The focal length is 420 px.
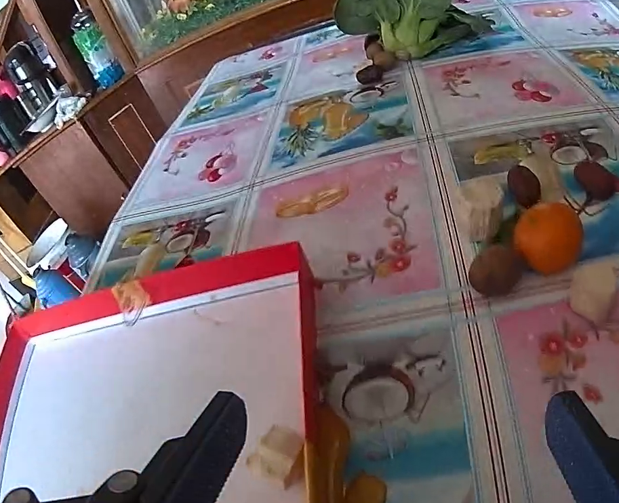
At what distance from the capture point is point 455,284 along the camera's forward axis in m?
0.19

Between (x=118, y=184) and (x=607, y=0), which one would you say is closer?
(x=607, y=0)

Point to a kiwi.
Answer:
[495,270]

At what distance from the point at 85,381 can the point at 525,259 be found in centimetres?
26.0

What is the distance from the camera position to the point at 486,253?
0.17 metres

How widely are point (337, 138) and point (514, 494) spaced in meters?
0.27

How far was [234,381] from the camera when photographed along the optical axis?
19.4 centimetres

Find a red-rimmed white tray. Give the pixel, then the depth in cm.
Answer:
[148,381], 21.1 cm

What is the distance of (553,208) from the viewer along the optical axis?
0.16 m

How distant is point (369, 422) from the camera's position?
16.0 cm

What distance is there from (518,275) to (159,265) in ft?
0.78

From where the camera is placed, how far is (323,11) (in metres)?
1.05

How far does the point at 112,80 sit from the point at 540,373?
1.42 meters

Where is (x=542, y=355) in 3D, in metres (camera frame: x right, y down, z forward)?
(0.094, 0.042, 0.147)

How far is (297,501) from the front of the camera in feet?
0.47

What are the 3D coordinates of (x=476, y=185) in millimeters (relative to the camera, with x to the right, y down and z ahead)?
(83, -34, 196)

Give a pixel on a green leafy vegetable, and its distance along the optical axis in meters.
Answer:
(409, 9), 0.350 meters

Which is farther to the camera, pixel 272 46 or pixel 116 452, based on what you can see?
pixel 272 46

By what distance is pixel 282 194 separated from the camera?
29.4 cm

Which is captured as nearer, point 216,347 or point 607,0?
point 216,347

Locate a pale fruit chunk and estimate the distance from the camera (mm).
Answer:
(277, 453), 139 mm
